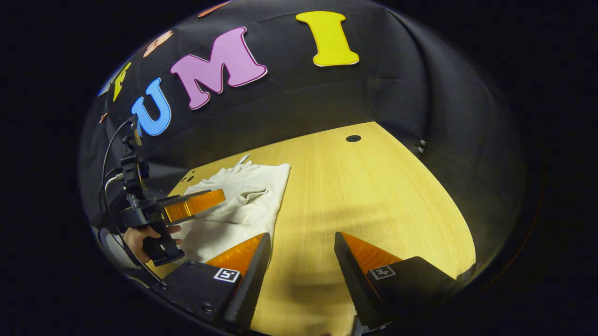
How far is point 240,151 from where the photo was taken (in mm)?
695

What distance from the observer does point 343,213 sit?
268mm

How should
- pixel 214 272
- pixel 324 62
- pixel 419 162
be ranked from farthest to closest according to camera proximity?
pixel 324 62, pixel 419 162, pixel 214 272

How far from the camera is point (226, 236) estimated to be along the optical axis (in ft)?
0.898

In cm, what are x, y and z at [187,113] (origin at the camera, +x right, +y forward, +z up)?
(-49.2, 47.4, 28.9)

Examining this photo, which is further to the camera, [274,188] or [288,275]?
[274,188]

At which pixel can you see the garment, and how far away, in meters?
(243, 205), 0.330 meters

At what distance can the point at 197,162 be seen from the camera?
2.384ft

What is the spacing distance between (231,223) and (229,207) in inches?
1.74

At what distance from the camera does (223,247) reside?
0.250 metres

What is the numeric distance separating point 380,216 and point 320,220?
11.3cm

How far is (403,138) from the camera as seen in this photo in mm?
564

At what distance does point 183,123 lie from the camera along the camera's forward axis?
508 mm

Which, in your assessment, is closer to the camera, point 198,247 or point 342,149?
point 198,247

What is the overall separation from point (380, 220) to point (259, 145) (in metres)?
0.609

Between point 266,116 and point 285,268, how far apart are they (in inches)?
22.50

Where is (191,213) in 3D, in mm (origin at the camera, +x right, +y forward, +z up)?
(-159, 171, -71)

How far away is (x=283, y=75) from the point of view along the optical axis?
1.355 feet
